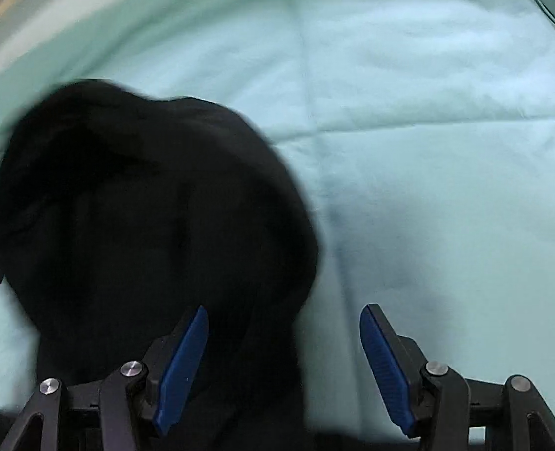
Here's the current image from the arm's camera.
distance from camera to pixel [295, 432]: 15.0 cm.
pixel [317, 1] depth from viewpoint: 28.9 cm.
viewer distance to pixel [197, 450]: 14.1 cm.
